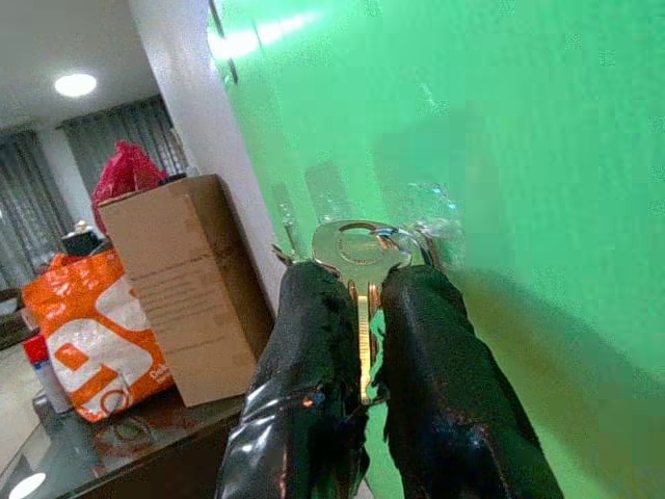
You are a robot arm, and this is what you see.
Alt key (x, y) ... no Alt key in this image
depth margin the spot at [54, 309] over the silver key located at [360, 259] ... 69.3 centimetres
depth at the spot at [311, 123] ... 17.6 centimetres
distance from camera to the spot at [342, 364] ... 6.6 centimetres
